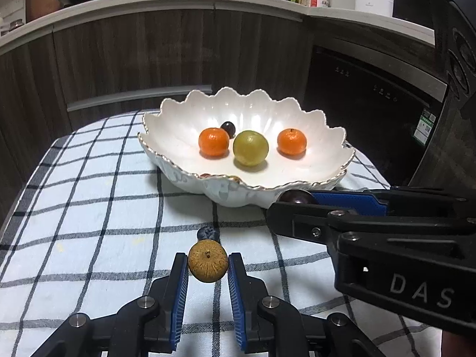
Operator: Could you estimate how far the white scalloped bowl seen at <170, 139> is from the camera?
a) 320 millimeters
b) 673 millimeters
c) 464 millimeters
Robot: a
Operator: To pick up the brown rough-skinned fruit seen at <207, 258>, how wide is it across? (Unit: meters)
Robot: 0.020 meters.
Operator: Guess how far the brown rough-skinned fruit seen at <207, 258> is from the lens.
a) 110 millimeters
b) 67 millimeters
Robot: a
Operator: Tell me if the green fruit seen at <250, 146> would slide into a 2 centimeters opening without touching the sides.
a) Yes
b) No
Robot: b
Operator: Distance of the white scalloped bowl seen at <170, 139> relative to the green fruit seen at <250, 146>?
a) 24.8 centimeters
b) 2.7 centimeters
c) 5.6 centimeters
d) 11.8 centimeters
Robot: d
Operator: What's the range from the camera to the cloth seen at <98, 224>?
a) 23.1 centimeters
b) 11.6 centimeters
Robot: a
